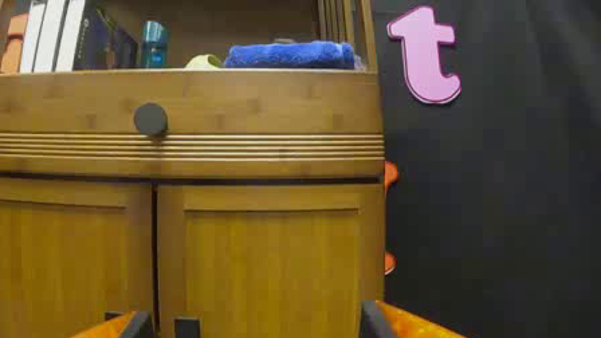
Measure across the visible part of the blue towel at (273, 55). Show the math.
Physical size ≈ 17.4 cm
Opposite edges: (228, 55), (353, 55)
Size in pixels = 353 − 228 = 125 px
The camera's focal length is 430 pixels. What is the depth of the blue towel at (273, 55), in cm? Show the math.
Distance = focal length × physical size / size in pixels = 430 × 17.4 / 125 = 59.9 cm
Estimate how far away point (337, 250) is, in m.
0.484
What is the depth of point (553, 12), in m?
1.008
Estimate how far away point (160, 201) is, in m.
0.499
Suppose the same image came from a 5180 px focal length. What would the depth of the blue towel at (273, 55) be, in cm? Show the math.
Distance = focal length × physical size / size in pixels = 5180 × 17.4 / 125 = 721.1 cm
